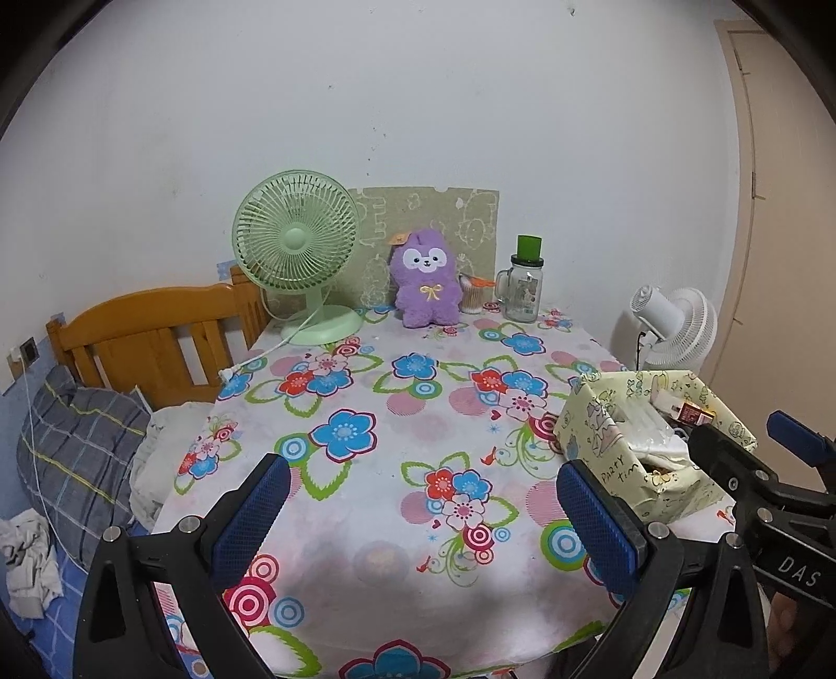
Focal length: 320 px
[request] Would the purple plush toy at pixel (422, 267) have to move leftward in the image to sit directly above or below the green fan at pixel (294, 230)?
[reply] yes
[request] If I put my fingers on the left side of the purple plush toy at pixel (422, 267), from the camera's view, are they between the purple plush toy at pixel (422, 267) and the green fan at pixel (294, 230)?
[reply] yes
